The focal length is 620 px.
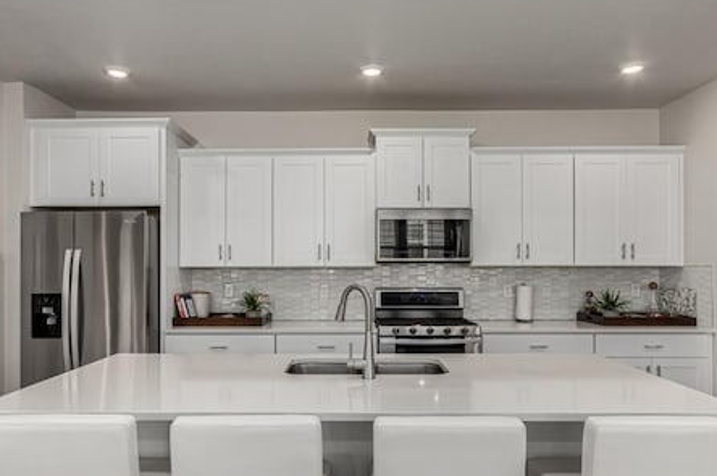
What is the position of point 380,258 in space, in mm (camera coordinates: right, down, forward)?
(166, 162, 4745)

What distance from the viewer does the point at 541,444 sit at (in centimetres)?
237

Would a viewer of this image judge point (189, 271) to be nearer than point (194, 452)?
No

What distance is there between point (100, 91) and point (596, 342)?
4130 mm

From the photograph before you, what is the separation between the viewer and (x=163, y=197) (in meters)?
4.48

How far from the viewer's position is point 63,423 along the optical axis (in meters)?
1.75

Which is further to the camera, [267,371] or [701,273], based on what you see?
[701,273]

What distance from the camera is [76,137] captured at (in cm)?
448

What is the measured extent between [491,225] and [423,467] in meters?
3.31

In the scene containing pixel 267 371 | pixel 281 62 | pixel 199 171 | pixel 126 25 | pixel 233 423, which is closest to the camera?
pixel 233 423

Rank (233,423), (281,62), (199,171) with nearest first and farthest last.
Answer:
(233,423)
(281,62)
(199,171)

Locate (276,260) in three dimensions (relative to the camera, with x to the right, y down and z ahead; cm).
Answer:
(-64, 18, 484)

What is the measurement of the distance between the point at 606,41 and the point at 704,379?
2590 mm

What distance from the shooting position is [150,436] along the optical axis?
234cm

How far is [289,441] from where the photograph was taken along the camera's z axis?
178cm

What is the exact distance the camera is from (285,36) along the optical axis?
11.5ft

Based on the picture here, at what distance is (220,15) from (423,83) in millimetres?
1719

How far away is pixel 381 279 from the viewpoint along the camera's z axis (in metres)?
5.19

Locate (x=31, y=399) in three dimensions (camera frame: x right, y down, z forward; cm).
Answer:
(-115, 57, 215)

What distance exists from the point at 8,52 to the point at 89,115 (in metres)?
1.49

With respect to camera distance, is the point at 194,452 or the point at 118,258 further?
the point at 118,258

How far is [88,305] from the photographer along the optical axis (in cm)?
418

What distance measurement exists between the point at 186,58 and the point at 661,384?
10.4ft
